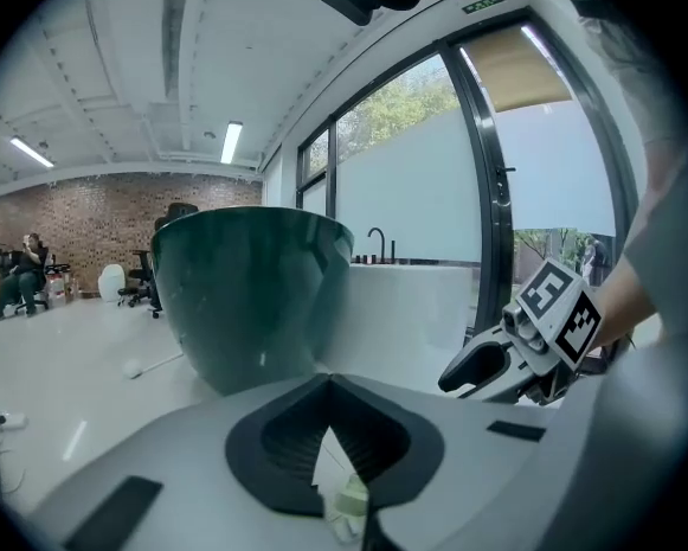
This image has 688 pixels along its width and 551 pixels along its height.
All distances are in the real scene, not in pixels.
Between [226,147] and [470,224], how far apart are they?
12.830 feet

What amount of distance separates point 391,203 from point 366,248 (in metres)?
0.558

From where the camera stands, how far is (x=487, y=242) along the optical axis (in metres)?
1.091

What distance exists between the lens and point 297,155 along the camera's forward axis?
3.191 meters

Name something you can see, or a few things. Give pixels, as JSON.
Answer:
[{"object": "brush", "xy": [348, 504]}]

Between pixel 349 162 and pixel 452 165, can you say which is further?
pixel 349 162

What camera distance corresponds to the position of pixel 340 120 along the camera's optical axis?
2314 millimetres

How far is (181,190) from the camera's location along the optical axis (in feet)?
9.911

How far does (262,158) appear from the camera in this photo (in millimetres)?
3768

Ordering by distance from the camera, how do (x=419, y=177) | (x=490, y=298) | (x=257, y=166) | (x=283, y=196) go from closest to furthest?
1. (x=490, y=298)
2. (x=419, y=177)
3. (x=283, y=196)
4. (x=257, y=166)

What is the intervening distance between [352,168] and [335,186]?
1.196 feet

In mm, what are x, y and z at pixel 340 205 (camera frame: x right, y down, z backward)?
(-42, -954, -2360)

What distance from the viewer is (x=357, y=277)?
2.423ft

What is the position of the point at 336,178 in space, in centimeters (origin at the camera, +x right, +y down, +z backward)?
(-9.0, -140.1, -241.1)

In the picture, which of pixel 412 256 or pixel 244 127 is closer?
pixel 412 256

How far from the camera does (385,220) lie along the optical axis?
1806mm

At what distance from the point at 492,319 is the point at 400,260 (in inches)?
36.20

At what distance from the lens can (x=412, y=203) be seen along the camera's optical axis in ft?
5.128
